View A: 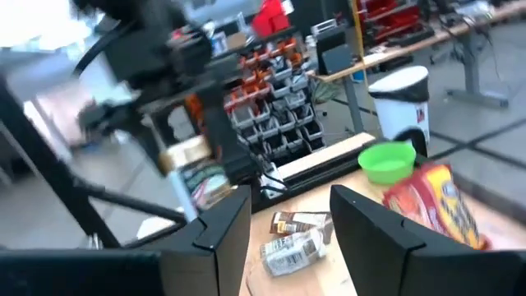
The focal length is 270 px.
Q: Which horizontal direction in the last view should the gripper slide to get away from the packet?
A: Left.
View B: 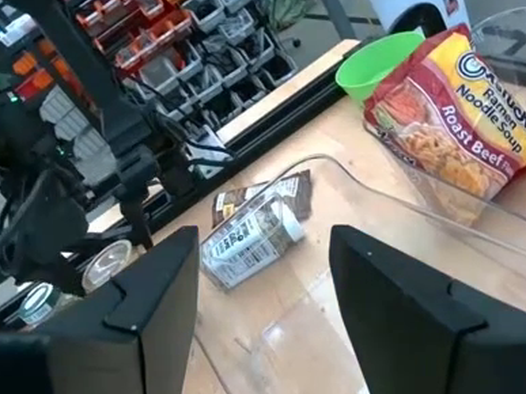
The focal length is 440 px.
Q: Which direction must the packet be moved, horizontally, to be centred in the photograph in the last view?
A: Left.
